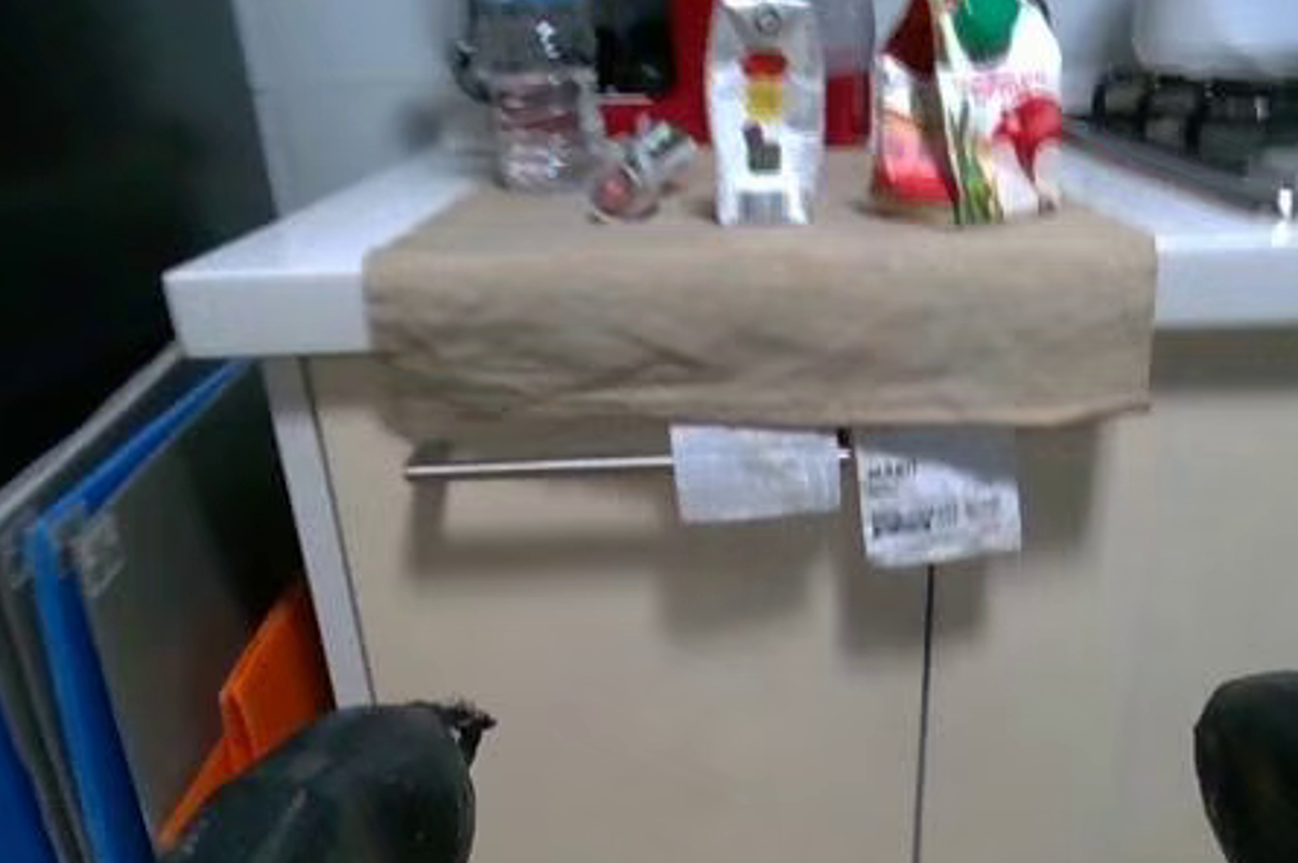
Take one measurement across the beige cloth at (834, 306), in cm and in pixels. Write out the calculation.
Actual size ≈ 32.4 cm
Edge pixels: (369, 319), (1154, 298)
Size in pixels = sqrt((1154 - 369)^2 + (319 - 298)^2) = 785 px
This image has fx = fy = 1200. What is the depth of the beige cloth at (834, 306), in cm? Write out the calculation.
Distance = focal length * actual size / size in pixels = 1200 * 32.4 / 785 = 49.5 cm
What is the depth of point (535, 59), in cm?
63.9
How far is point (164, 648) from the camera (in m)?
0.53
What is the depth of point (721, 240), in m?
0.51
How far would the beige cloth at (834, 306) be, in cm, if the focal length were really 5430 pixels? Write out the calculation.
Distance = focal length * actual size / size in pixels = 5430 * 32.4 / 785 = 224.1 cm
